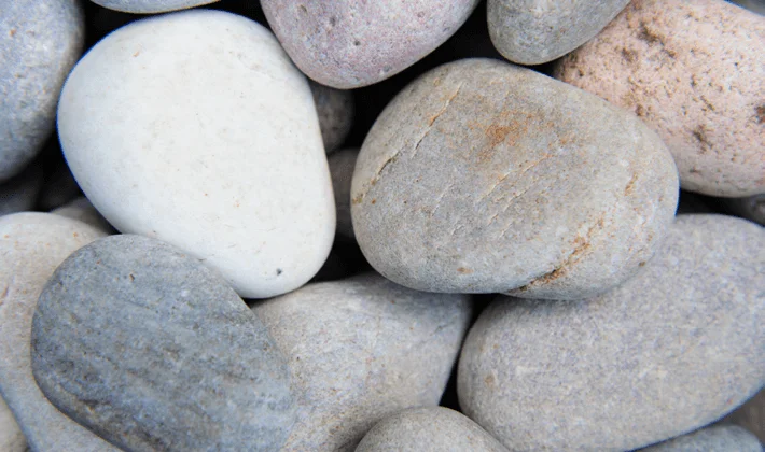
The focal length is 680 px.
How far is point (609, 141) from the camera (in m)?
0.125
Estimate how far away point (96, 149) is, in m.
0.123
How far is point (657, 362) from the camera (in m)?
0.132
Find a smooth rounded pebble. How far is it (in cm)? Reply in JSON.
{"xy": [510, 185], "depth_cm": 12.3}
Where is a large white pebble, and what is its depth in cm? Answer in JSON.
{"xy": [205, 145], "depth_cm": 12.4}
